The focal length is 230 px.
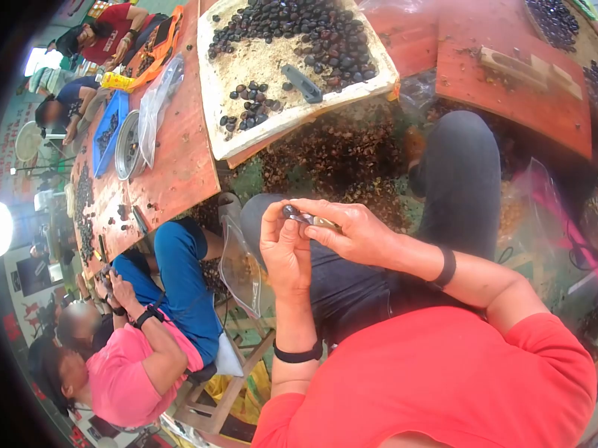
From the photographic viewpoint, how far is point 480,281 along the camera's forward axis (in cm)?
24.1

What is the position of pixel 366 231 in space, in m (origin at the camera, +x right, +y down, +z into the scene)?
(0.080, 0.009, 0.265)

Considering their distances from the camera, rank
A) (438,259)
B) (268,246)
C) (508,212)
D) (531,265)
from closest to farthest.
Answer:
(438,259) < (268,246) < (508,212) < (531,265)

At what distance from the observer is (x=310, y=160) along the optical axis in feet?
2.800

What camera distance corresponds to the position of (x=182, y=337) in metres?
0.592

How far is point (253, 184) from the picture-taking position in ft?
3.165

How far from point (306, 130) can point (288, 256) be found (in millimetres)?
659

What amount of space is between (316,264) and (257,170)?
2.036ft

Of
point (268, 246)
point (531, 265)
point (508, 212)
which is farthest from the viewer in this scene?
point (531, 265)

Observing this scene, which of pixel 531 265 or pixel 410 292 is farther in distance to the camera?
pixel 531 265

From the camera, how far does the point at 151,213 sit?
63.5 cm

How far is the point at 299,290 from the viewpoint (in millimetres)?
330

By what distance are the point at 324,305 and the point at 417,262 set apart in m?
0.225

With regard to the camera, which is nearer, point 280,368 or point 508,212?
point 280,368

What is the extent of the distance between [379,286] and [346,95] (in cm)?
38.1

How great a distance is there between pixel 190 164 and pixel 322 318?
49.5 centimetres

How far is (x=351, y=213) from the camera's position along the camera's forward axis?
10.58 inches

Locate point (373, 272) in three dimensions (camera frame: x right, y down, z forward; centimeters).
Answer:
(16.2, 10.7, 47.5)

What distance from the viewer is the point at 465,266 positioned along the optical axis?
0.832 feet

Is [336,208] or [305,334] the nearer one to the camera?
[336,208]

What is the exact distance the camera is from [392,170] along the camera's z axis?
2.456ft

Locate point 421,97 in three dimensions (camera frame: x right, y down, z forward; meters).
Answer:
(0.392, -0.430, 0.601)

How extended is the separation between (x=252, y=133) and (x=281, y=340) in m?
0.410
